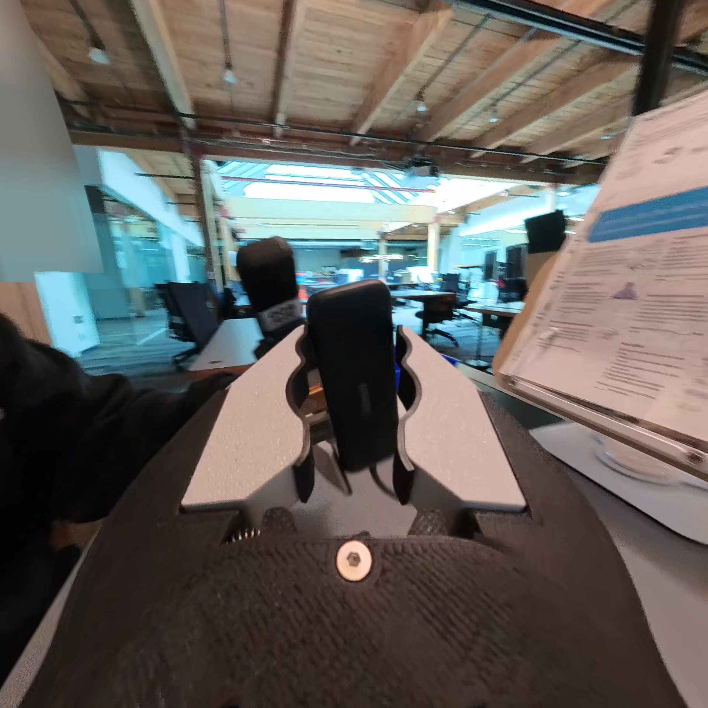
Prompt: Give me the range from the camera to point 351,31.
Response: About 305.9 cm.

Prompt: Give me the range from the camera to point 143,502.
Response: About 6.2 cm.

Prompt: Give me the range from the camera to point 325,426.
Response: About 19.1 cm.

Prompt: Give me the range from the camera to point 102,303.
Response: About 482.1 cm.

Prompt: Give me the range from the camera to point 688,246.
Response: About 32.0 cm.

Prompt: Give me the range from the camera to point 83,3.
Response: About 268.1 cm.

